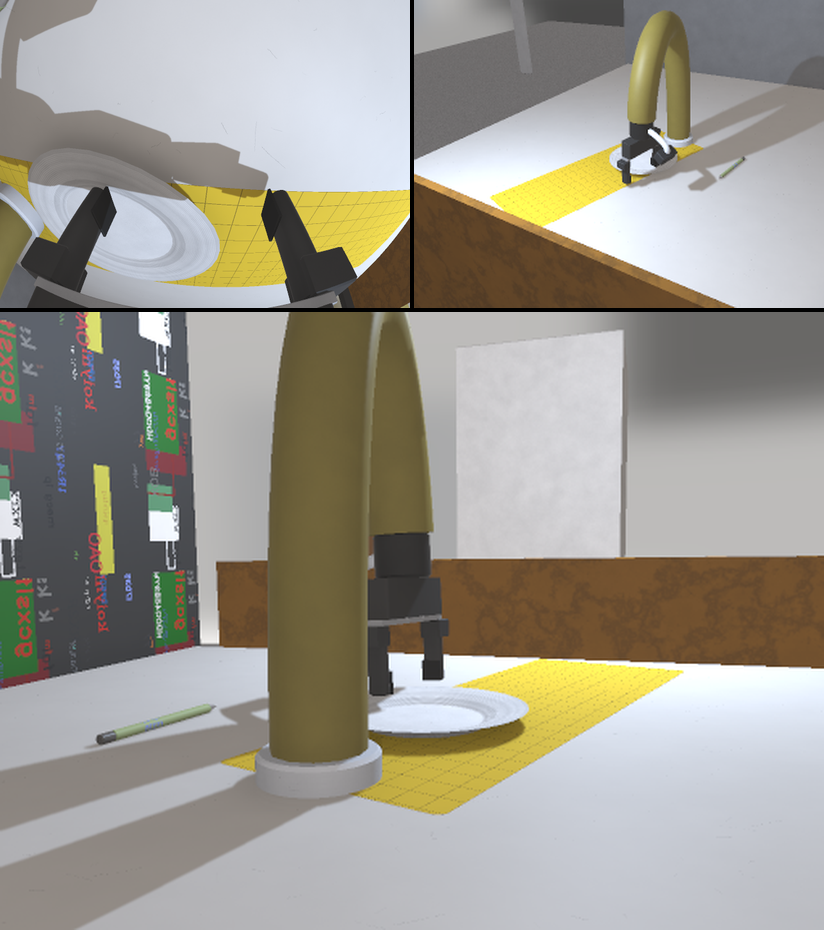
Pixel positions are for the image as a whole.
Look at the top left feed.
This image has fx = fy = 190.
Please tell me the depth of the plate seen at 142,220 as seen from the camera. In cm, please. The plate seen at 142,220 lies at roughly 14.2 cm from the camera.
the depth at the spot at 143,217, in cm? The spot at 143,217 sits 14.0 cm from the camera.
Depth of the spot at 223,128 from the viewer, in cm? The camera sees the spot at 223,128 at a depth of 10.4 cm.
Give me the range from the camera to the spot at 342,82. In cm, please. The spot at 342,82 sits 8.4 cm from the camera.
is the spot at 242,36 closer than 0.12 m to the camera yes
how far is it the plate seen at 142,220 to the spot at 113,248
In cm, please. From the plate seen at 142,220 to the spot at 113,248 it is 7.9 cm.
